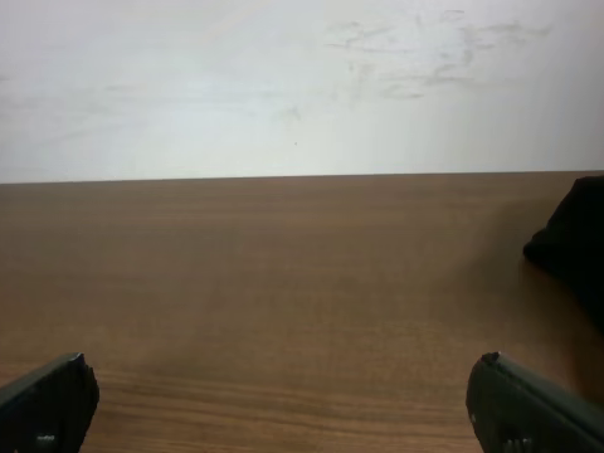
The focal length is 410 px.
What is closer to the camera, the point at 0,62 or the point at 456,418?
the point at 456,418

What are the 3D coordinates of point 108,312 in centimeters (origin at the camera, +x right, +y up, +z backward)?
(-18.1, -8.1, -37.2)

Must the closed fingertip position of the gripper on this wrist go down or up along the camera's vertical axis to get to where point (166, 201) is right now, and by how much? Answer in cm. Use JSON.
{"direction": "up", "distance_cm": 6.9}

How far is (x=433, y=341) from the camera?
326 mm

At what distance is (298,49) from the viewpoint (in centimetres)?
53.9

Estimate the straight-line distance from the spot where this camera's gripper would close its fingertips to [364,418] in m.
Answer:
0.20

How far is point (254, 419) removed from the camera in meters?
0.27

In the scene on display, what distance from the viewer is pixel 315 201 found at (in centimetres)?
54.7

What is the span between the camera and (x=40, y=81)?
0.58m

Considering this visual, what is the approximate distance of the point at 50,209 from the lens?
0.57 metres

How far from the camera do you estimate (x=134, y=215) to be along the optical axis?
1.777 ft

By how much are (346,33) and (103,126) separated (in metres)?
0.38

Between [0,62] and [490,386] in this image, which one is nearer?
[490,386]

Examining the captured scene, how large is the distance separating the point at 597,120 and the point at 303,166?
0.40 meters

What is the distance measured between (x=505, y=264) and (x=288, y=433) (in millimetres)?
270

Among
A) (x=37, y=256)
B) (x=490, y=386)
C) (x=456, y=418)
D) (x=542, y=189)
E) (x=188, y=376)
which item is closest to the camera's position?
(x=490, y=386)

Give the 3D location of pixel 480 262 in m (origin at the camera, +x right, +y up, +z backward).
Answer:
(0.176, -0.036, -0.415)

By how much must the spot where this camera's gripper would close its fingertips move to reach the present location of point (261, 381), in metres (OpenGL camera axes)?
(-0.025, -0.080, -0.205)

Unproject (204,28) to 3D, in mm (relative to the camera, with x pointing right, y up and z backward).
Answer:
(-130, 264, -533)

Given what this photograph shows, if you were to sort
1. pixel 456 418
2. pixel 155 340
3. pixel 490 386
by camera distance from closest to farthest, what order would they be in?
pixel 490 386 < pixel 456 418 < pixel 155 340

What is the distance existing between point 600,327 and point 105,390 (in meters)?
0.38

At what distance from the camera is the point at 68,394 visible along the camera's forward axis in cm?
8.4

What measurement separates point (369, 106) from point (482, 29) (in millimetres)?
162

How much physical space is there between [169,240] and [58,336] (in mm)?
165

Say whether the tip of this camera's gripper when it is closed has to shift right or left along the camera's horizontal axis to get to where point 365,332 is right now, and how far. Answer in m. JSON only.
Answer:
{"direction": "right", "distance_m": 0.057}

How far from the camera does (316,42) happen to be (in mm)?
533

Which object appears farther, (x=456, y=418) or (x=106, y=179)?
(x=106, y=179)
